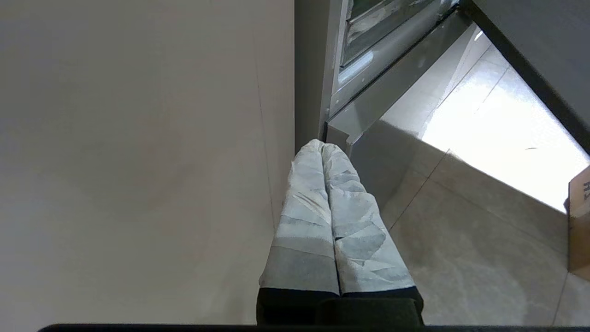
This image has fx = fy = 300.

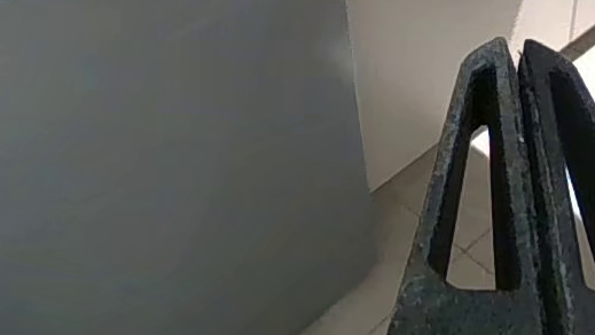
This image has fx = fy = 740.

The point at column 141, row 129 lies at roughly seventy-one centimetres from the camera.
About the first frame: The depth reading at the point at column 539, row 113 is one hundred thirty-six centimetres.
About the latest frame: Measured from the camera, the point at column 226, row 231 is eighty-five centimetres away.
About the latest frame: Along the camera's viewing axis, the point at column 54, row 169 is sixty-eight centimetres out.
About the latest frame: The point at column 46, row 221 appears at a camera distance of seventy-one centimetres.
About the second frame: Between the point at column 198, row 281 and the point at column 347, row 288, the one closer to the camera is the point at column 198, row 281.
